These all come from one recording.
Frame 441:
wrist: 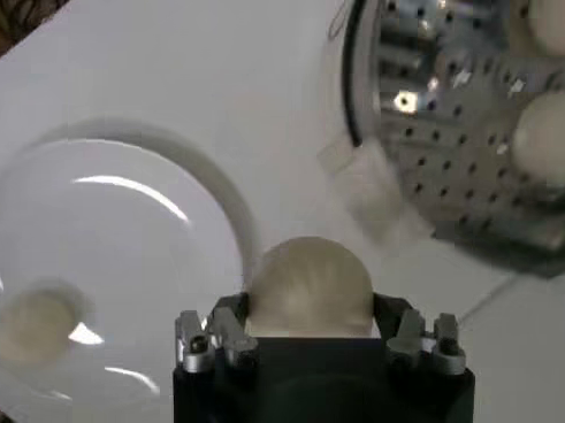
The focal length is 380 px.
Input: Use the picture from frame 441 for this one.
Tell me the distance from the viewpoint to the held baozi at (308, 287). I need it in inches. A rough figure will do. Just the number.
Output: 8
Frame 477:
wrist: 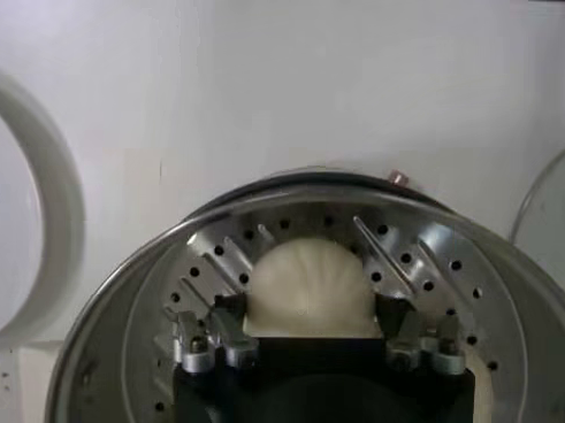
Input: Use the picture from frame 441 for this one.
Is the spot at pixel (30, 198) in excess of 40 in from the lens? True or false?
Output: false
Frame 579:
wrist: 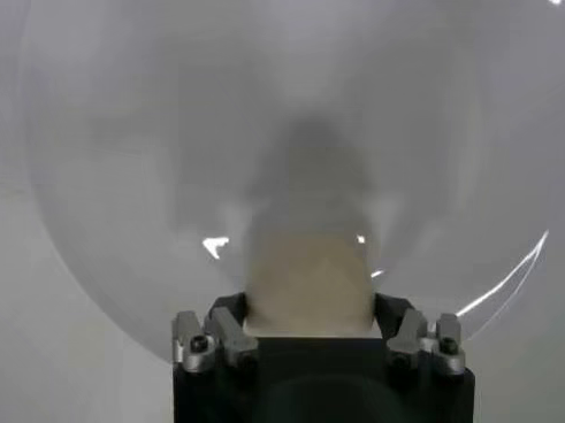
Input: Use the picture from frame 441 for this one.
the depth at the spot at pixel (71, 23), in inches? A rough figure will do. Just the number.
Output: 16
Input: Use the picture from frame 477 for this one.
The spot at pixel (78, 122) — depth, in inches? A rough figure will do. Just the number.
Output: 15
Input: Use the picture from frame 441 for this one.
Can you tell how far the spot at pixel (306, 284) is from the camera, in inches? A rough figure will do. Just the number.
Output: 8
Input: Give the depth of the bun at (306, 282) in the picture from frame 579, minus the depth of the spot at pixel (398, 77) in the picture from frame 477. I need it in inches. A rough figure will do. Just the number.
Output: -5
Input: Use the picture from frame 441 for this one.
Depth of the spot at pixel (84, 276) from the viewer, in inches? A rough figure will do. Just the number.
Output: 18
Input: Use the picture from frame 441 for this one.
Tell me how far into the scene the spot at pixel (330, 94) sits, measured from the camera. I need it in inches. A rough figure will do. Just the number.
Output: 17
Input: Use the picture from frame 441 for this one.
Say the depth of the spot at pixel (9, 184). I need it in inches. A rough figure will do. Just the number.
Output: 17
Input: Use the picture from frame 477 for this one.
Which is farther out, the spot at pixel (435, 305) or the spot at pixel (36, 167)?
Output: spot at pixel (36, 167)
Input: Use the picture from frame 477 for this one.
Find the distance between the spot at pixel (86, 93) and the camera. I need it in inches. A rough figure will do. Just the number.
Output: 15
